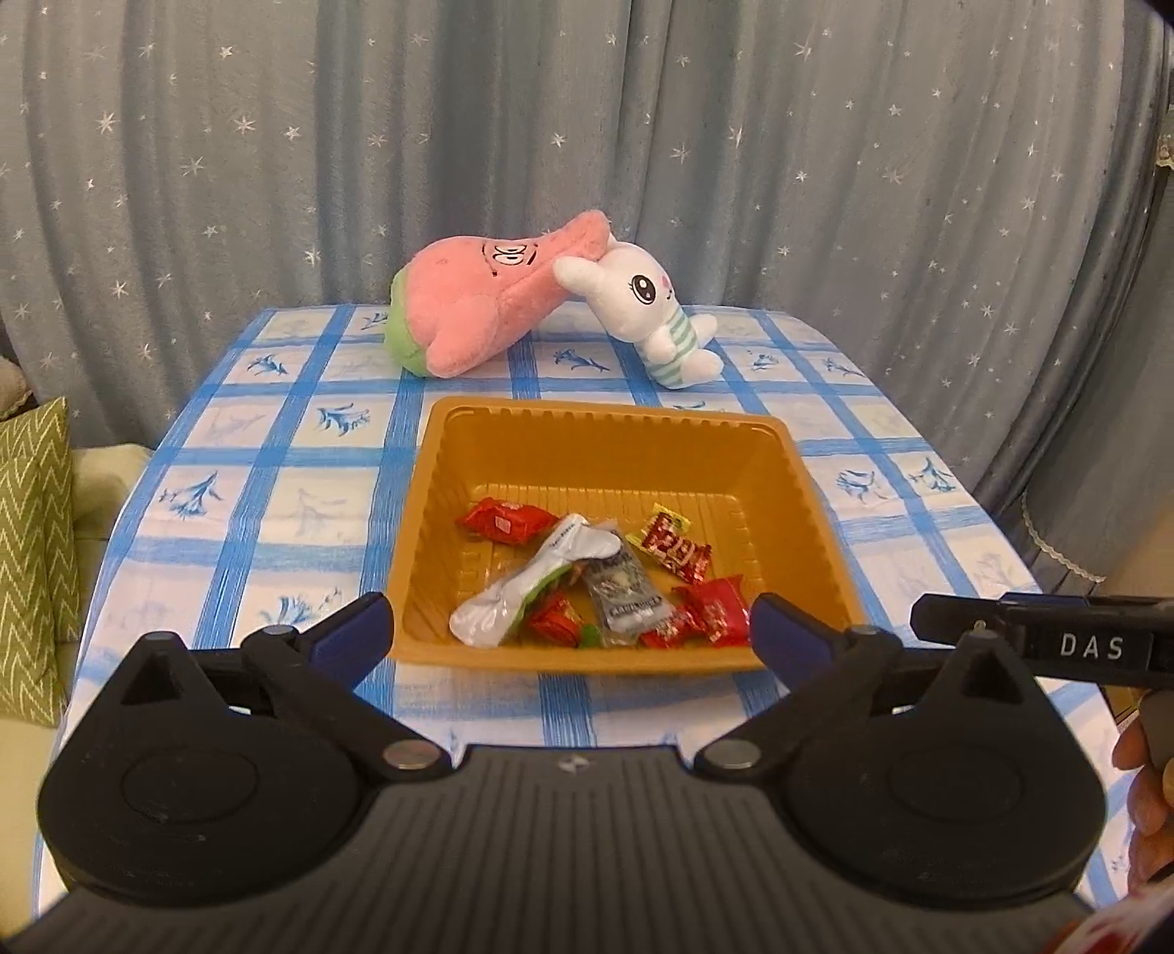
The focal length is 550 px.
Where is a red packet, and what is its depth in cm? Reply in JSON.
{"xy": [503, 521], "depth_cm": 36.2}
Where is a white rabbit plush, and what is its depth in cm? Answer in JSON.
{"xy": [625, 286], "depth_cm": 47.6}
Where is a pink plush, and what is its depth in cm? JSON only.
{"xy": [467, 296], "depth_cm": 47.7}
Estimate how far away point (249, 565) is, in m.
0.338
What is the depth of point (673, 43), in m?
0.548
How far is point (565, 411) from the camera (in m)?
0.396
